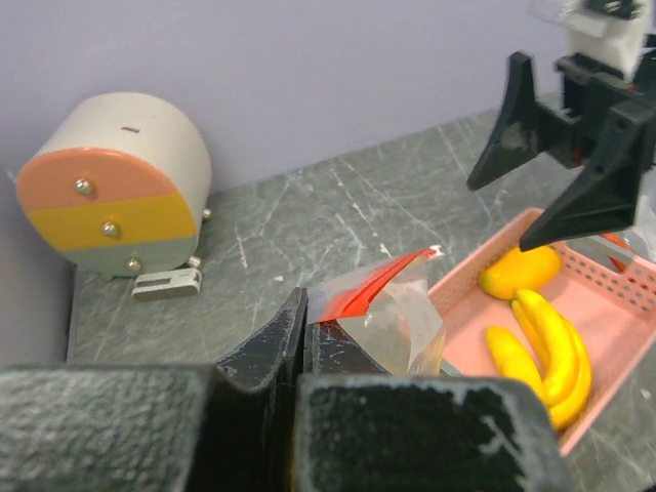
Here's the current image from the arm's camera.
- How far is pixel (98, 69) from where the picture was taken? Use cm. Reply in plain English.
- Roughly 59.6 centimeters.
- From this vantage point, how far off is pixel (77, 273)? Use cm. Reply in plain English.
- That's 70.7 centimeters.
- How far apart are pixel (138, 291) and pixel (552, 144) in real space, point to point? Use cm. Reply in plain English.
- Best guess: 58.5 centimeters.
